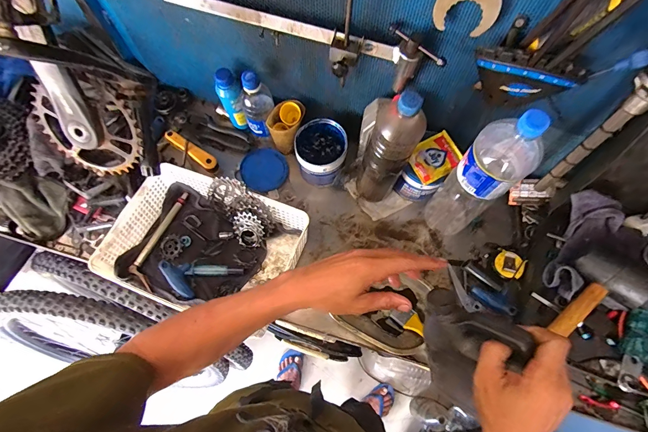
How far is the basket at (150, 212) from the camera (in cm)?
62.0
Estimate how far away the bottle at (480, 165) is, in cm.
53.0
